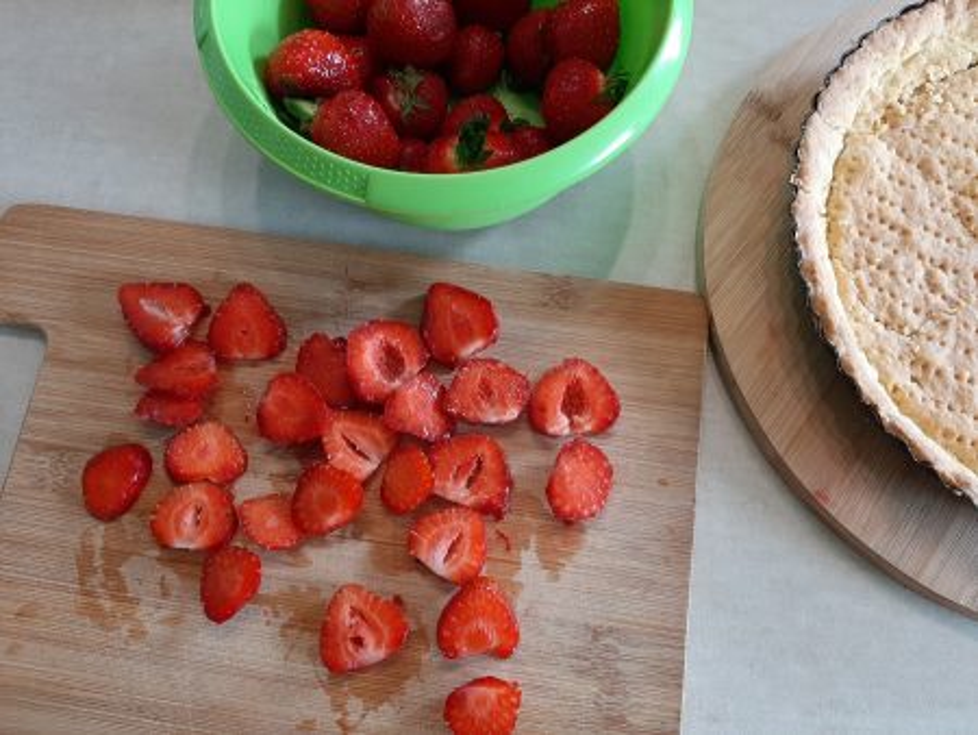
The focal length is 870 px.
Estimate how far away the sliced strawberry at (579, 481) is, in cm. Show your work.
Edges: (579, 438), (579, 523)
True span ≈ 3.6 cm
Span in pixels = 523 − 438 = 85 px
Depth = focal length × true span ÷ span in pixels = 870 × 3.6 ÷ 85 = 36.8 cm
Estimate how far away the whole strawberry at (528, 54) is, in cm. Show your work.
Edges: (532, 9), (530, 90)
True span ≈ 3.8 cm
Span in pixels = √((532 − 530)² + (90 − 9)²) = 81 px
Depth = focal length × true span ÷ span in pixels = 870 × 3.8 ÷ 81 = 40.8 cm
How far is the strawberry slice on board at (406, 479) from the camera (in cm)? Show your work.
Edges: (406, 444), (406, 513)
True span ≈ 2.9 cm
Span in pixels = 513 − 444 = 69 px
Depth = focal length × true span ÷ span in pixels = 870 × 2.9 ÷ 69 = 36.6 cm
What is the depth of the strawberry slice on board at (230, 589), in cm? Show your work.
Edges: (230, 545), (230, 619)
True span ≈ 3.0 cm
Span in pixels = 619 − 545 = 74 px
Depth = focal length × true span ÷ span in pixels = 870 × 3.0 ÷ 74 = 35.3 cm
